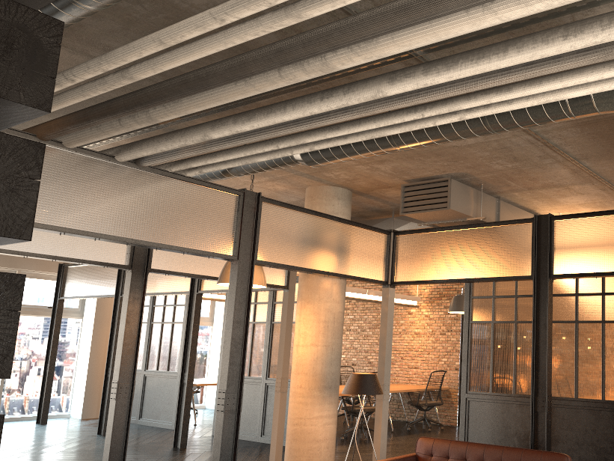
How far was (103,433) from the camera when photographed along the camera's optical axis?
35.0 ft

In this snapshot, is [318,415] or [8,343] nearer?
[8,343]

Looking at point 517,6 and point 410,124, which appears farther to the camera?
point 410,124

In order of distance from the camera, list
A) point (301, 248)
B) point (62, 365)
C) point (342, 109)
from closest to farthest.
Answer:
point (342, 109) → point (301, 248) → point (62, 365)

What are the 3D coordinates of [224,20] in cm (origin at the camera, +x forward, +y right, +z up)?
(279, -32, 86)

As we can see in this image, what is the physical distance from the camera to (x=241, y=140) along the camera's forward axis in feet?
14.1

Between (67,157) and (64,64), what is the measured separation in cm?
68

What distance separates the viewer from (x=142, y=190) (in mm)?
5229

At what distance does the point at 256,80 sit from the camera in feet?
11.1

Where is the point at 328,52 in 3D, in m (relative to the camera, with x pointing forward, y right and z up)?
(2.88, 0.10, 0.79)

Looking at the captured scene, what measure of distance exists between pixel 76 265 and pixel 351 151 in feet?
29.1

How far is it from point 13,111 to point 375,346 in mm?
11654

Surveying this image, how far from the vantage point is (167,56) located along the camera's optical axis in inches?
129

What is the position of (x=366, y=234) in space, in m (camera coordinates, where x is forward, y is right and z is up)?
(6.86, 0.64, -0.04)

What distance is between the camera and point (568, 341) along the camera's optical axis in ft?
20.8

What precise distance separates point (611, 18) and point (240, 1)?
4.88 ft

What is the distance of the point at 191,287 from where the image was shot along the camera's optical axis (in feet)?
31.9

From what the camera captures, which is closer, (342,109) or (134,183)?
(342,109)

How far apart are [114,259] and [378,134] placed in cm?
376

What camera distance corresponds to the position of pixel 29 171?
209 cm

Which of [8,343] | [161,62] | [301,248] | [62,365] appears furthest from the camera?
[62,365]

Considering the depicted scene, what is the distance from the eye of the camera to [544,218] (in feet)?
18.8

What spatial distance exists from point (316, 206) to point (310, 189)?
22cm
